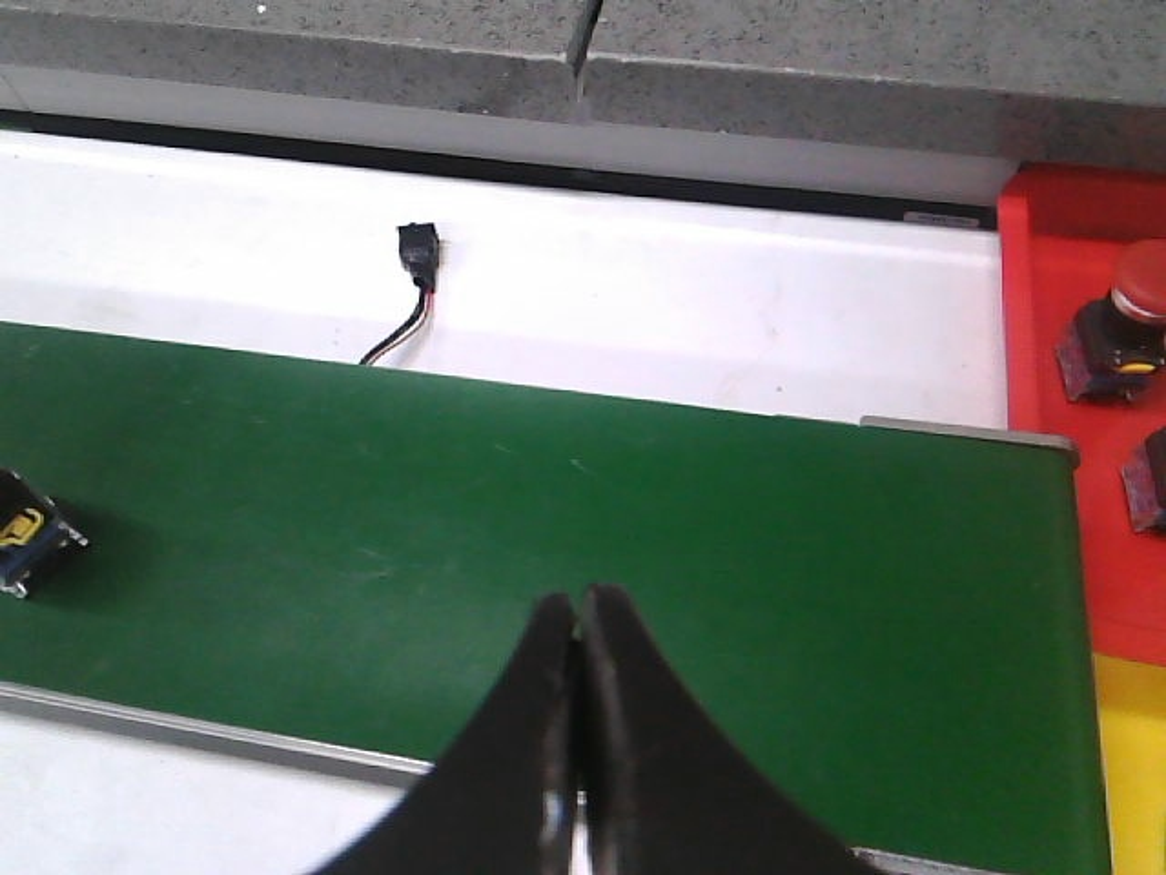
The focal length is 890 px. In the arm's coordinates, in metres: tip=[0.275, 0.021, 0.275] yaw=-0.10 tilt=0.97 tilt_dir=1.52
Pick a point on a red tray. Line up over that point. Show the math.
Red tray: pixel (1066, 217)
Where the gripper would land: below the image
Gap right in the image ≈ 0.225 m
Gap up in the image ≈ 0.298 m
Image right, in the arm's axes = (cos(yaw), sin(yaw)) = (cos(-0.10), sin(-0.10)) = (0.995, -0.100)
Image up, in the arm's axes = (-sin(yaw), cos(yaw)) = (0.100, 0.995)
Move = gap right × image right + gap up × image up = 0.225 × (0.995, -0.100) + 0.298 × (0.100, 0.995) = (0.254, 0.274) m
Goal = tip + move = (0.275, 0.021) + (0.254, 0.274) = (0.529, 0.295) m
Distance to move = √(0.254² + 0.274²) = 0.374 m
Already lined up (within 0.02 m)? 0.374 ≥ 0.02, so no
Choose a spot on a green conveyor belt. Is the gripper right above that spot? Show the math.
Green conveyor belt: pixel (330, 542)
Where the gripper would land: below the image
Gap right in the image ≈ -0.112 m
Gap up in the image ≈ 0.113 m
Image right, in the arm's axes = (cos(yaw), sin(yaw)) = (cos(-0.10), sin(-0.10)) = (0.995, -0.100)
Image up, in the arm's axes = (-sin(yaw), cos(yaw)) = (0.100, 0.995)
Move = gap right × image right + gap up × image up = -0.112 × (0.995, -0.100) + 0.113 × (0.100, 0.995) = (-0.100, 0.124) m
Goal = tip + move = (0.275, 0.021) + (-0.100, 0.124) = (0.175, 0.145) m
Distance to move = √((-0.100)² + 0.124²) = 0.159 m
Lined up (within 0.02 m)? 0.159 ≥ 0.02, so no
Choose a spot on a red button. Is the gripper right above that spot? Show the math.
Red button: pixel (1139, 277)
Where the gripper would land: below the image
Gap right in the image ≈ 0.207 m
Gap up in the image ≈ 0.208 m
Image right, in the arm's axes = (cos(yaw), sin(yaw)) = (cos(-0.10), sin(-0.10)) = (0.995, -0.100)
Image up, in the arm's axes = (-sin(yaw), cos(yaw)) = (0.100, 0.995)
Move = gap right × image right + gap up × image up = 0.207 × (0.995, -0.100) + 0.208 × (0.100, 0.995) = (0.227, 0.186) m
Goal = tip + move = (0.275, 0.021) + (0.227, 0.186) = (0.502, 0.207) m
Distance to move = √(0.227² + 0.186²) = 0.293 m
Lined up (within 0.02 m)? 0.293 ≥ 0.02, so no
